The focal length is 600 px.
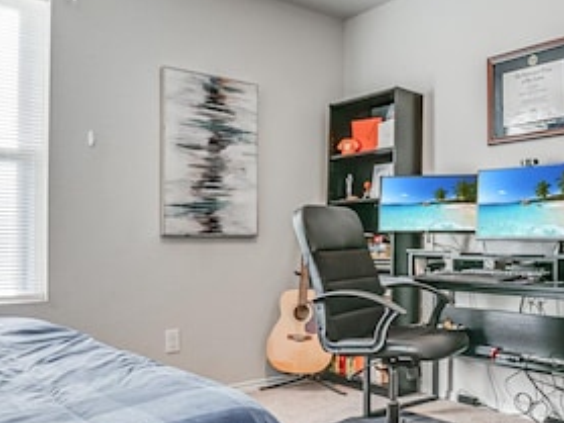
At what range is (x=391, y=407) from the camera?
2.48 metres

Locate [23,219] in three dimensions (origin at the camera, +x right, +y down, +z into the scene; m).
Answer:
(-1.27, 0.05, 3.16)

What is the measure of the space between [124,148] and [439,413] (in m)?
2.23

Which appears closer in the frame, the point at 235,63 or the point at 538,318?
the point at 538,318

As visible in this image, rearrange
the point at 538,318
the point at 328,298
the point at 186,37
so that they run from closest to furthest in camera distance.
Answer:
the point at 328,298, the point at 538,318, the point at 186,37

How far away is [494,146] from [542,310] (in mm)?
941

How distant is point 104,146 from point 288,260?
1.36 metres

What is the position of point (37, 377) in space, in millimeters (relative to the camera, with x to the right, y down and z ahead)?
(-579, 401, 1500)

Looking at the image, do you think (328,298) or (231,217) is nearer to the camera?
(328,298)

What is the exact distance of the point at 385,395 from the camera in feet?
11.3

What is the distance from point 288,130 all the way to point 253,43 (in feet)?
1.91

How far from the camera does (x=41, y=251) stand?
3157 millimetres

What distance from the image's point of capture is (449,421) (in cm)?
300

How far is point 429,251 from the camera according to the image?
3.32 metres

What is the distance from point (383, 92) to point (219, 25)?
1065mm

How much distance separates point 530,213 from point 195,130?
1.93 meters

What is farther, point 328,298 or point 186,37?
point 186,37

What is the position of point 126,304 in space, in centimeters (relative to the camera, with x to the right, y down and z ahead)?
(-83, 51, 337)

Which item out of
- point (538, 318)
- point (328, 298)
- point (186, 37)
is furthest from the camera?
point (186, 37)

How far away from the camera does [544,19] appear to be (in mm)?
3068

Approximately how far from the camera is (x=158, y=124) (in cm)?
351

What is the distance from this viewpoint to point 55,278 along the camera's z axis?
317cm

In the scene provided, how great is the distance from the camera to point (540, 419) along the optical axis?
9.70 ft
